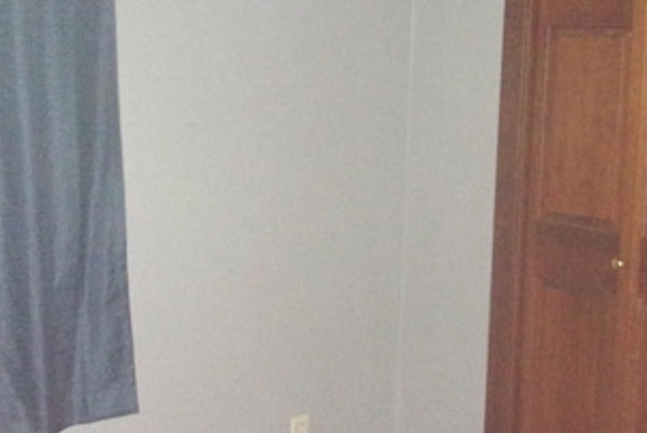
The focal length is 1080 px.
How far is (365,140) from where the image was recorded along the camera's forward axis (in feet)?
12.2

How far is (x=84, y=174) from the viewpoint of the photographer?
2949 mm

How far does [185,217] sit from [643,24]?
58.4 inches

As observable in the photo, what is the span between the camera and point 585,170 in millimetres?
3327

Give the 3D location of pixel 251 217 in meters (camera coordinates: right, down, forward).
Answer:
(-0.23, 0.00, 3.45)

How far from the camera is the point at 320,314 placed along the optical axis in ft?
12.1

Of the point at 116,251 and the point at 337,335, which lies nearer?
the point at 116,251

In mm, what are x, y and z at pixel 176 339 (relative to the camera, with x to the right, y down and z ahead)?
(-439, 370, 3315)

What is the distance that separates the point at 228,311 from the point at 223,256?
181 mm

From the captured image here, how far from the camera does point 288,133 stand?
3500 mm

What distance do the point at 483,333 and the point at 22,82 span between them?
1.75 m

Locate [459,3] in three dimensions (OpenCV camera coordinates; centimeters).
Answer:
(46, -73, 363)

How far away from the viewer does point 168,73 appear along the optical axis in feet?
10.4

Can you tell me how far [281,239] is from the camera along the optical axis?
354 centimetres

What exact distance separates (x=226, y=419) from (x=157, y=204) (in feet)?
2.47

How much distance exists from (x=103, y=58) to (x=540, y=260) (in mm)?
1516

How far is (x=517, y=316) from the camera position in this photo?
3532 mm

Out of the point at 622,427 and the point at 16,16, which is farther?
the point at 622,427

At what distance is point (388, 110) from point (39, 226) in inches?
54.7

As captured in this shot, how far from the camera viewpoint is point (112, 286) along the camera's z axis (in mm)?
3047

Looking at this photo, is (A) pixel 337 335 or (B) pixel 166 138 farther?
(A) pixel 337 335
